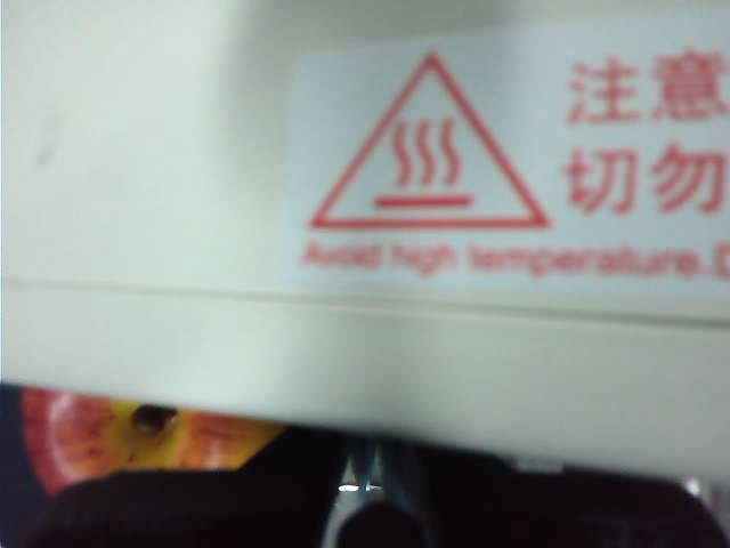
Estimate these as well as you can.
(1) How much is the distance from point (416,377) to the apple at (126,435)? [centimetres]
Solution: Approx. 9.2 cm.
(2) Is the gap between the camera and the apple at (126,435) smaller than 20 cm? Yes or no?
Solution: Yes.
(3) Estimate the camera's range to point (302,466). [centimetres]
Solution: Approx. 8.0 cm.
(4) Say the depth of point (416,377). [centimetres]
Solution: Approx. 6.8 cm.
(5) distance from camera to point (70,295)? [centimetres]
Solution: Approx. 8.7 cm.
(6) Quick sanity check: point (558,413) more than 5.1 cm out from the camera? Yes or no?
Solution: Yes.
